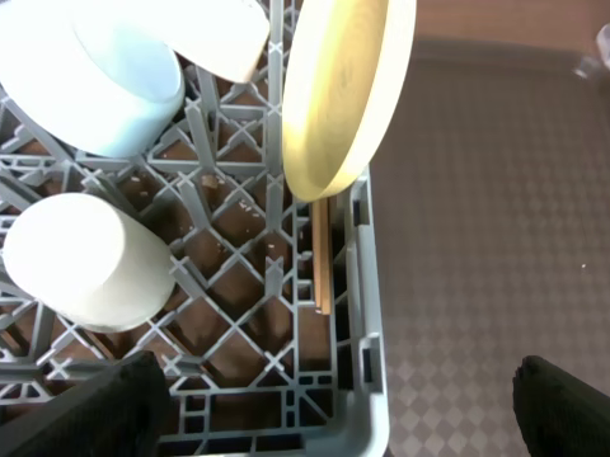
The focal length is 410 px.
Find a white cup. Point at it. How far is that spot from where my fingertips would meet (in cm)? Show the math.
Where the fingertips would meet: at (335, 375), depth ≈ 9.5 cm
White cup: at (87, 259), depth ≈ 21.1 cm
Forward = object depth - fingertip depth = 21.1 - 9.5 = 11.6 cm
Right of the fingertips ≈ -12.9 cm
Down from the fingertips ≈ -1.8 cm
Distance = sqrt(forward^2 + right^2 + down^2) = sqrt(11.6^2 + (-12.9)^2 + (-1.8)^2) = 17.4 cm
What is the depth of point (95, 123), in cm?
25.5
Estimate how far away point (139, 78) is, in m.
0.267
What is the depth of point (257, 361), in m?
0.299
